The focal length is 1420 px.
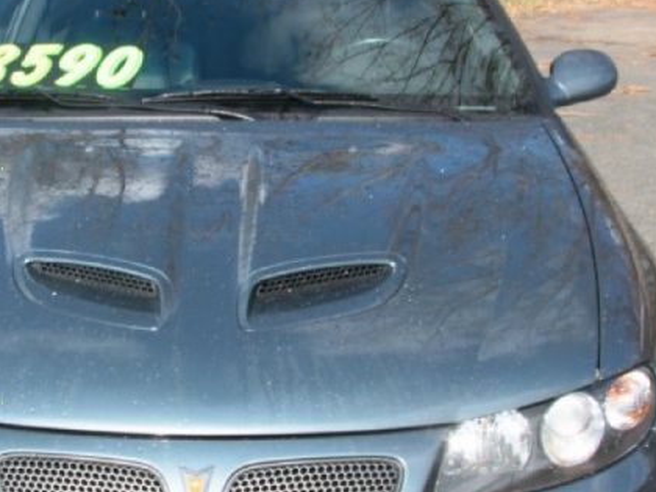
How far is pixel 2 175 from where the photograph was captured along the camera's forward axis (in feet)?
10.6

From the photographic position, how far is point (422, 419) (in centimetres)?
242

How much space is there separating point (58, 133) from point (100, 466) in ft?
4.35

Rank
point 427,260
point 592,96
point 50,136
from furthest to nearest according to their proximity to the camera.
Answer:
point 592,96
point 50,136
point 427,260

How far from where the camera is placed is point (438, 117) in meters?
3.64

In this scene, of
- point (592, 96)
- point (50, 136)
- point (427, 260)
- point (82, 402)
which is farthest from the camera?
point (592, 96)

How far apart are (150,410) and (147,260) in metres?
0.48

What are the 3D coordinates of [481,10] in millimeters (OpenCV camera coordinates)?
(447, -684, 4179)

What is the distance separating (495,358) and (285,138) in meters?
1.08

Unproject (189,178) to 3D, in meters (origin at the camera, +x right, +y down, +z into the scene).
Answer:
(-0.31, -0.15, 3.18)

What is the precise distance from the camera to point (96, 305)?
105 inches

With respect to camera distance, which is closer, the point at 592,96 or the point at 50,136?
the point at 50,136

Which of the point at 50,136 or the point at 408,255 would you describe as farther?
the point at 50,136

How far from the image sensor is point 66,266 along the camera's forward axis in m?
2.80

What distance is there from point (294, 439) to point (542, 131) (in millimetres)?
1481

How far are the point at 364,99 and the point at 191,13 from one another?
1.97 feet

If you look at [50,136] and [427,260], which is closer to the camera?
[427,260]

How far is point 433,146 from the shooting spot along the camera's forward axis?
3.44m

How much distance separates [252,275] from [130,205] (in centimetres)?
45

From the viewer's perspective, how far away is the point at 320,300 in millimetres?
2694

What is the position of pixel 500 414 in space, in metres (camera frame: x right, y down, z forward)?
(0.30, 0.30, 2.47)

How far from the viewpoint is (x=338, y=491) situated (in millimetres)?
2380

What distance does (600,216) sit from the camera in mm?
3135
